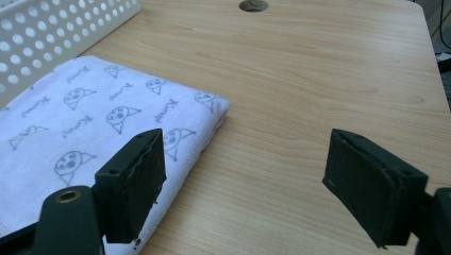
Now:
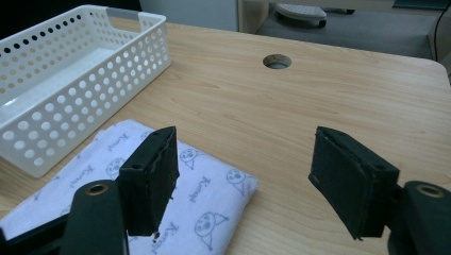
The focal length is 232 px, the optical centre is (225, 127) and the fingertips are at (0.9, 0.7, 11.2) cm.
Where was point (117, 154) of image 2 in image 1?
[77, 85]
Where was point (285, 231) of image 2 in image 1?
[258, 150]
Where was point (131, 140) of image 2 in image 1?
[93, 72]
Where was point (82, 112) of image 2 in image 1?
[36, 47]
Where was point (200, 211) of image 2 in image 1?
[166, 130]
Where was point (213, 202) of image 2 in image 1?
[180, 119]
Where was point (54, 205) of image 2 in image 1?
[4, 134]
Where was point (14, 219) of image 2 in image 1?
out of view
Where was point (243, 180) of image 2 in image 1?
[212, 99]
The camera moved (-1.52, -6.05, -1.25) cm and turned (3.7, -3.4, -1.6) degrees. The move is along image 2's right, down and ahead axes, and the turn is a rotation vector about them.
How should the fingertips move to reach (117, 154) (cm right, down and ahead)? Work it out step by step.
Same point in image 1: (77, 85)
Lens distortion: small
Without the rotation = (77, 85) rotated by (-3.7, 3.4, 1.6) degrees = (98, 98)
Shift in y = 98 - 154 = -56 px
Pixels from centre = 98 - 127 = -29 px
Depth = (focal length · move down - pixels from centre · move ahead) / shift = (232 · (-6.05) - (-29) · (-1.25)) / (-56) = (-1403.6 - 36.25) / (-56) = -1439.85 / (-56) = 25.7 cm
Right of the camera = (x - centre x) · depth / focal length = (117 - 225) · 25.7 / 232 = -12.0 cm
Down from the camera = (y - centre y) · depth / focal length = (154 - 127) · 25.7 / 232 = 3.0 cm
From the fingertips = (right, down, depth) - fingertips = (-12.0, 3.0, 25.7) - (0.9, 0.7, 11.2) = (-12.9, 2.3, 14.5) cm
Between the fingers? no
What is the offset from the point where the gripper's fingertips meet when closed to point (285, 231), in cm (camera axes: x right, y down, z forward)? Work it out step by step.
Same point in image 1: (258, 150)
Lens distortion: small
Without the rotation = (258, 150) rotated by (-3.7, 3.4, 1.6) degrees = (272, 167)
Shift in y = 167 - 231 = -64 px
Pixels from centre = 167 - 127 = 40 px
Depth = (focal length · move down - pixels from centre · move ahead) / shift = (232 · (-6.05) - 40 · (-1.25)) / (-64) = (-1403.6 - (-50)) / (-64) = -1353.6 / (-64) = 21.1 cm
Right of the camera = (x - centre x) · depth / focal length = (285 - 225) · 21.1 / 232 = 5.5 cm
Down from the camera = (y - centre y) · depth / focal length = (231 - 127) · 21.1 / 232 = 9.5 cm
From the fingertips = (right, down, depth) - fingertips = (5.5, 9.5, 21.1) - (0.9, 0.7, 11.2) = (4.6, 8.8, 9.9) cm
Between the fingers? no
